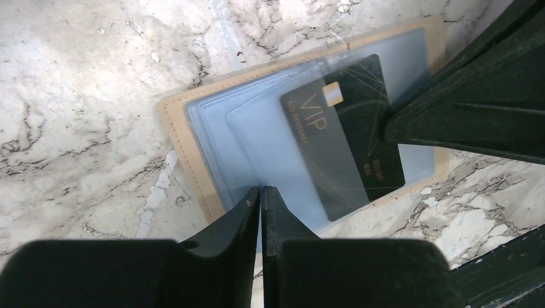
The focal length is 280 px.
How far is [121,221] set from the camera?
5.85 inches

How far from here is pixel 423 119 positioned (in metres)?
0.143

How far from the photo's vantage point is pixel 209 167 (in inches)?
5.91

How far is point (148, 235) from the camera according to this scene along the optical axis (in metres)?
0.155

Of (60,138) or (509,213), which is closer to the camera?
(60,138)

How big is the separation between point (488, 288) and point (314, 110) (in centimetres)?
24.3

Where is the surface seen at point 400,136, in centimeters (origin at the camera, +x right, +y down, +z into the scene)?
(6.8, -1.2, 15.1)

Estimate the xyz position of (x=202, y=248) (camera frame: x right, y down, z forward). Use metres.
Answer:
(-0.018, 0.022, 0.068)

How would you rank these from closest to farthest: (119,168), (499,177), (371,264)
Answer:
(371,264) < (119,168) < (499,177)

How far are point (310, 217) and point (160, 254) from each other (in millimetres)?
143

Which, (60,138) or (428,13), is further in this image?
(428,13)

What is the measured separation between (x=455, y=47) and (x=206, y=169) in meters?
0.166

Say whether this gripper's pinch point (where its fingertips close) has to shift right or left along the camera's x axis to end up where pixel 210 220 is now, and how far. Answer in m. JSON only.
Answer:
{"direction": "left", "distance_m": 0.030}

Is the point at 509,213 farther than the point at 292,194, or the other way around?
the point at 509,213

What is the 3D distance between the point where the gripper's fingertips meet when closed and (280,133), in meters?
0.033

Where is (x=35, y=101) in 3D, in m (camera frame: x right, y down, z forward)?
(-0.107, -0.025, 0.124)

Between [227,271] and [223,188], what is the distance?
4.41 inches

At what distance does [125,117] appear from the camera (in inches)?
5.29

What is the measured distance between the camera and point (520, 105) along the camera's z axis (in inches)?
4.90

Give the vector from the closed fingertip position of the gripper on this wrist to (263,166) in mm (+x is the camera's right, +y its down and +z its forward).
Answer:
(1, -13, 5)

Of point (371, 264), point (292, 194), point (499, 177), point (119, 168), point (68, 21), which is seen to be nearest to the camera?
point (371, 264)

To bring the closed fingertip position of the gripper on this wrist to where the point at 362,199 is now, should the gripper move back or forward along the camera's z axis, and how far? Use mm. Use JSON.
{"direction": "forward", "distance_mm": 24}

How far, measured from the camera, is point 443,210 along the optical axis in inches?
8.07

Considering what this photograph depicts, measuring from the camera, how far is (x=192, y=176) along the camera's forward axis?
151 millimetres

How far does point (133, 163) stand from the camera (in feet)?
0.465

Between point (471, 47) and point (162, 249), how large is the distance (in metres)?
0.160

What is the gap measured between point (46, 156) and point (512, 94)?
0.218 metres
